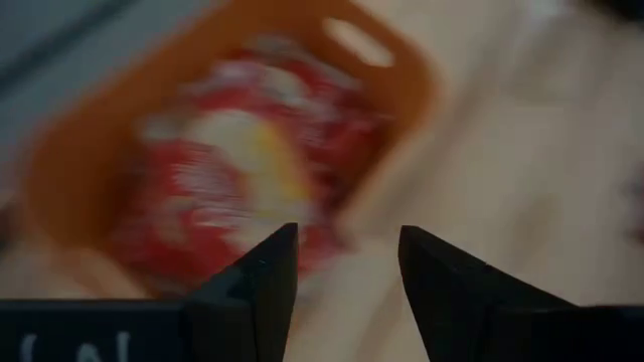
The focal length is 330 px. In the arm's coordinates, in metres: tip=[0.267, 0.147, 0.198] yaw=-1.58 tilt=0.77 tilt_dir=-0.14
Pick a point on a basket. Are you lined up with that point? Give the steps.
Basket: at (74, 185)
Going straight down, the gripper lands at: (310, 293)
Error right in the image ~ -0.165 m
Error up in the image ~ 0.059 m
Image right, in the arm's axes = (cos(yaw), sin(yaw)) = (cos(-1.58), sin(-1.58)) = (-0.009, -1.000)
Image up, in the arm's axes = (-sin(yaw), cos(yaw)) = (1.000, -0.009)
Move = error right * image right + error up * image up = -0.165 * (-0.009, -1.000) + 0.059 * (1.000, -0.009) = (0.060, 0.164) m
Target = tip + move = (0.267, 0.147) + (0.060, 0.164) = (0.327, 0.311) m
Length of the move = sqrt(0.060**2 + 0.164**2) = 0.175 m
Lined up (within 0.02 m)? 0.175 >= 0.02, so no
